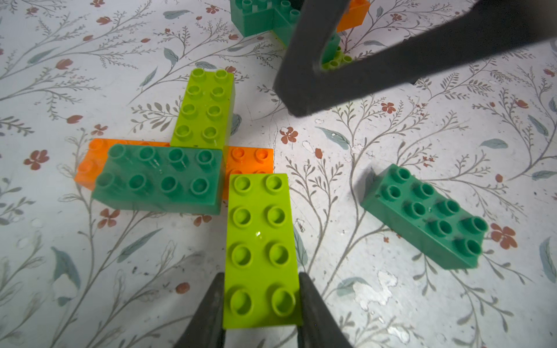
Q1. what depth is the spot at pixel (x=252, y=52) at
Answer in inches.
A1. 8.1 in

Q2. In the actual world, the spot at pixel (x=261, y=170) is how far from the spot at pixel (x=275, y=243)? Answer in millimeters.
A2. 47 mm

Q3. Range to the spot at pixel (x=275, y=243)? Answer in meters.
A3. 0.086 m

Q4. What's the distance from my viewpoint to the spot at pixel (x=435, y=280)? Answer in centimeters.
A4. 12.1 cm

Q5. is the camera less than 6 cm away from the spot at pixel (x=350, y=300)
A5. no

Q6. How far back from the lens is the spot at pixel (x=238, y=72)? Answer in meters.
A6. 0.191 m

